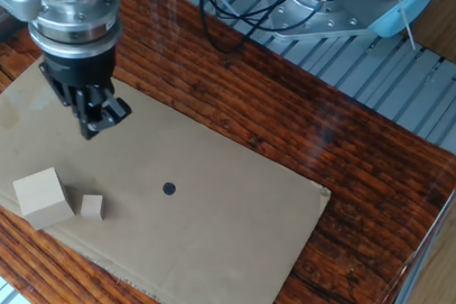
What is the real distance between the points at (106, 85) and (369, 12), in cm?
52.8
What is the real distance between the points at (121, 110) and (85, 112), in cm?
5.0
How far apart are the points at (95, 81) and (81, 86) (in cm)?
3.4
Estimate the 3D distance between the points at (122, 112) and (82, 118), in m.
0.073
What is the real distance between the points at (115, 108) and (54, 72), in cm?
7.5
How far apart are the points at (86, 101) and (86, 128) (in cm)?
6.2
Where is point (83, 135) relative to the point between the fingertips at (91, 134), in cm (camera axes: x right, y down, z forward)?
-0.7, 0.2, -1.0
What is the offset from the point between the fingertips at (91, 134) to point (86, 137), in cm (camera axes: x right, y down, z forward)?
-0.2, 0.5, -1.4
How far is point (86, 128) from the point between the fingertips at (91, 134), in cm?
2.9
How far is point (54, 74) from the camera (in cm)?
53.4
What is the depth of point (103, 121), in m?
0.583
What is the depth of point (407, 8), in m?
0.845
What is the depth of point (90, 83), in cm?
53.8
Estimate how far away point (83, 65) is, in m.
0.515
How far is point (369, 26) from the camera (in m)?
0.909
